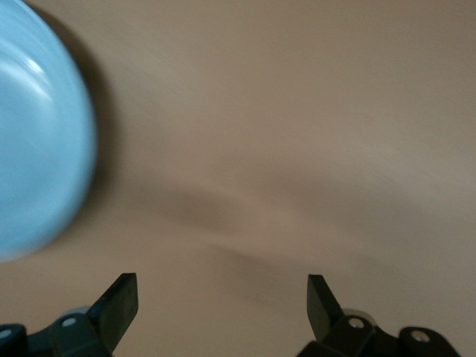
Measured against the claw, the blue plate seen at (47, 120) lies left.
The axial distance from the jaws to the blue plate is 0.058 m.
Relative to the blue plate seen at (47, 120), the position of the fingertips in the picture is lower.
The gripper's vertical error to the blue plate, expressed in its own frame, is 0.103 m up.
